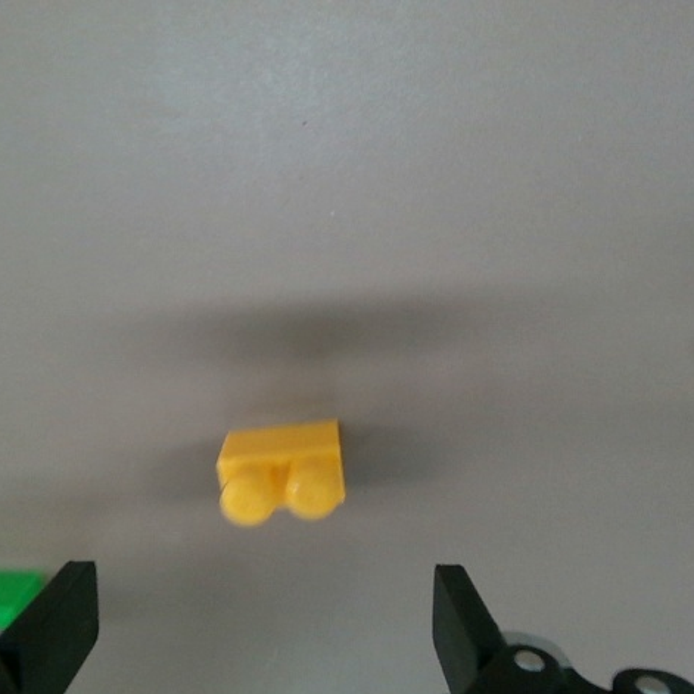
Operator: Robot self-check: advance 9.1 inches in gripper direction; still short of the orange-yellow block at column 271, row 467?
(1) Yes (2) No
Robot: 2
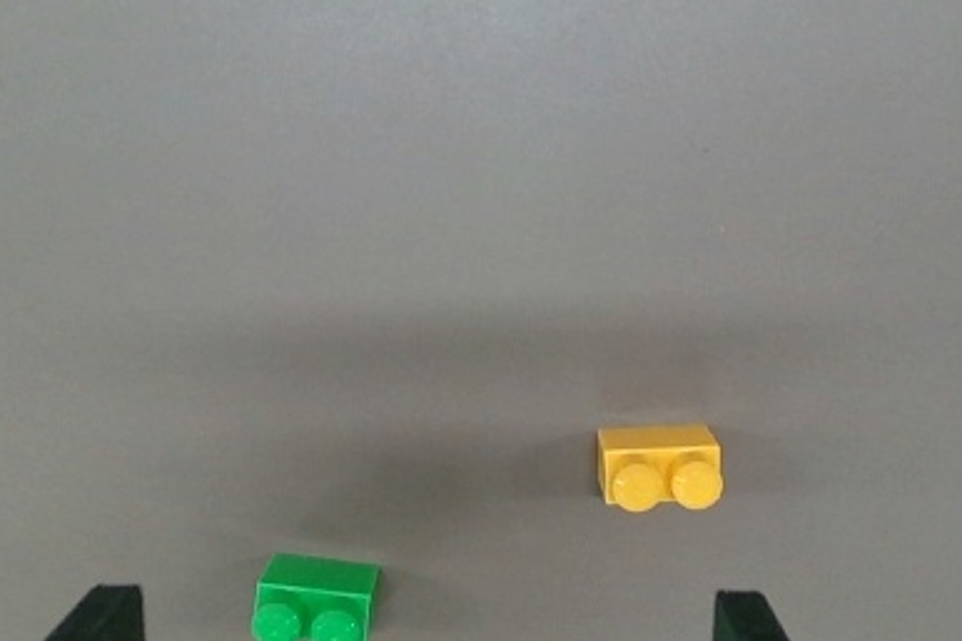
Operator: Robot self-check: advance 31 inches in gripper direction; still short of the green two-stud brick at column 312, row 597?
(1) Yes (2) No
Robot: 2
